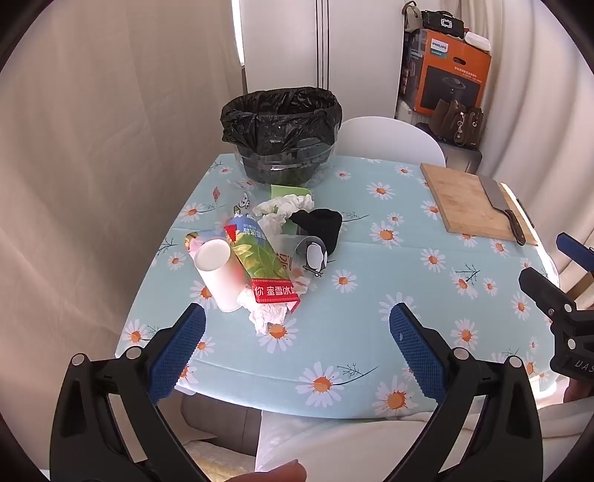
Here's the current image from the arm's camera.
Camera-to-spot at <304, 253> range?
A. 0.35 m
B. 0.65 m
A
How much distance separates the camera from the spot at <376, 355>?
A. 0.27 m
B. 0.13 m
A
Depth to the spot at <356, 184>, please.
A. 0.51 m
B. 1.02 m
A
Out of the spot at <163, 96> and the spot at <237, 433>, which is closer in?
A. the spot at <163, 96>
B. the spot at <237, 433>
A
For this photo, is the spot at <257, 349> or the spot at <388, 63> closer to the camera?
A. the spot at <388, 63>
B. the spot at <257, 349>
B
